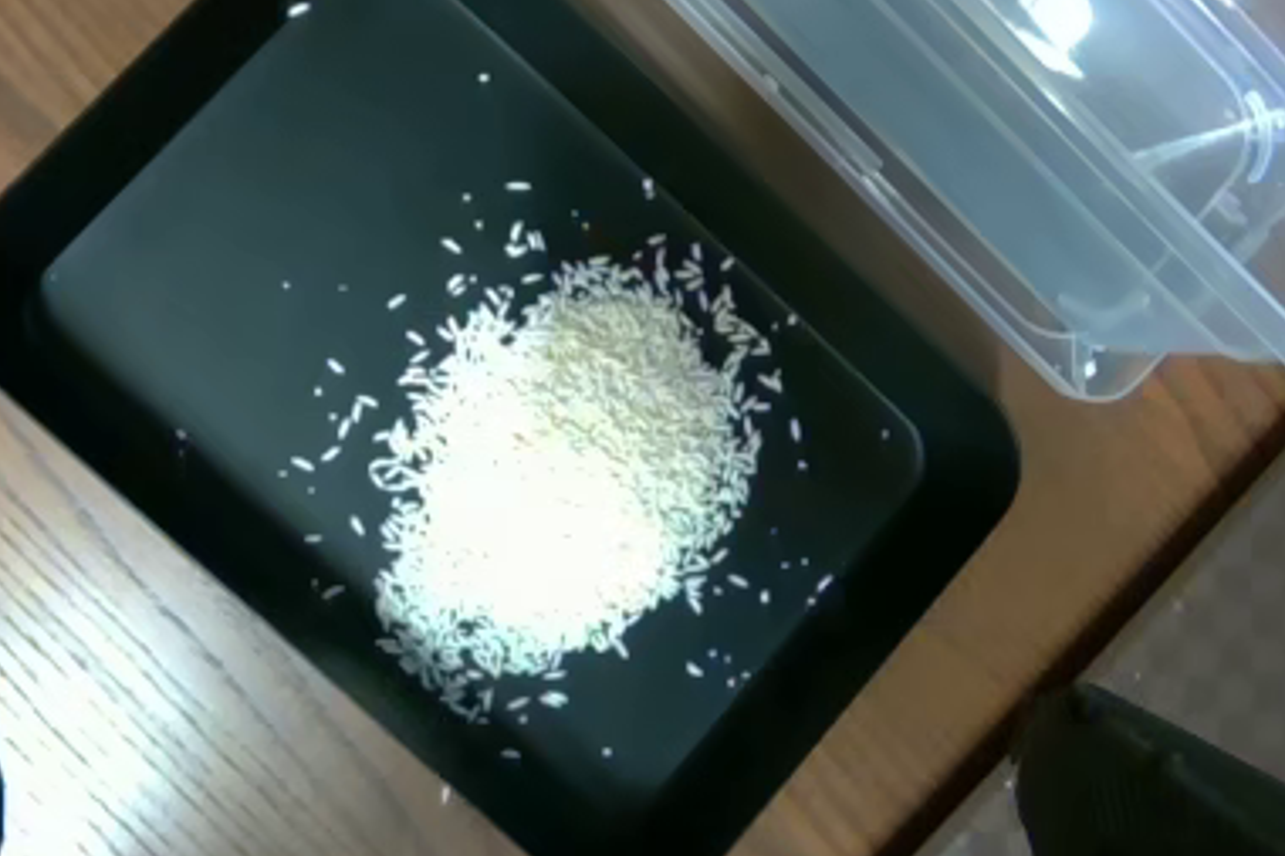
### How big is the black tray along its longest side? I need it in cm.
Approximately 29.5 centimetres

